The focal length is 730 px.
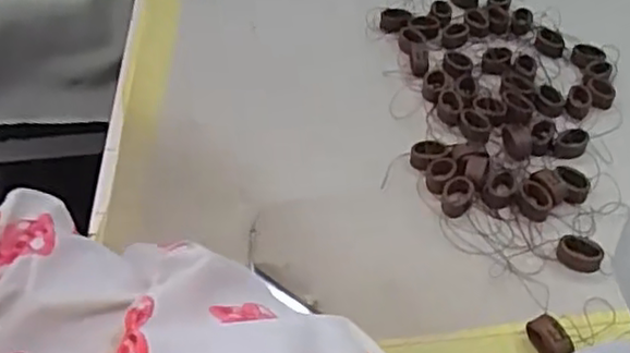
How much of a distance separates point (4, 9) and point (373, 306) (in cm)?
49.6

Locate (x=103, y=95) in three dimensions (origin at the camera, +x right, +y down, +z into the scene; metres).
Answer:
(-0.205, -0.081, 0.743)

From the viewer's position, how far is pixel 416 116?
417mm

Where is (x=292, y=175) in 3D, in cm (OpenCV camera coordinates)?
(-1.1, -0.1, 38.9)

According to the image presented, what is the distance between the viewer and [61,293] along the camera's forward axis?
0.833 feet

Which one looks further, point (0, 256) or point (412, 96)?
point (412, 96)

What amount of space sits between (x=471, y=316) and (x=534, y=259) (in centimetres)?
4.6

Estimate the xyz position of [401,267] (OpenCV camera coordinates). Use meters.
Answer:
(0.041, 0.042, 0.344)

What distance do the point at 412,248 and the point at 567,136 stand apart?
0.12 m

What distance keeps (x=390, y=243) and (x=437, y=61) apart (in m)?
0.14

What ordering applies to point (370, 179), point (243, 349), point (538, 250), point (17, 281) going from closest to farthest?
1. point (243, 349)
2. point (17, 281)
3. point (538, 250)
4. point (370, 179)

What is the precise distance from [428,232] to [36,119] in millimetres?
528

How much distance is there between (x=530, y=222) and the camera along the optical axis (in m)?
0.36

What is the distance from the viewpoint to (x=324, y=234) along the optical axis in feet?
1.17

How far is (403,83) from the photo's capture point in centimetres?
43.8

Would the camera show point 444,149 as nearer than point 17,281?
No

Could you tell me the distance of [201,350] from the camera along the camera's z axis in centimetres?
23.1

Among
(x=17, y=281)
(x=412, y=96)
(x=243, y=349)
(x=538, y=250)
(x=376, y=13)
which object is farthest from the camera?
(x=376, y=13)

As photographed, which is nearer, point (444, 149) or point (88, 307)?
point (88, 307)

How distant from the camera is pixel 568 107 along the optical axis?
0.42 metres

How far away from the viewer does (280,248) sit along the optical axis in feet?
1.14

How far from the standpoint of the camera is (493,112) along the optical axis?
1.341ft

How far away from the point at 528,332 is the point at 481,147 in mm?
110
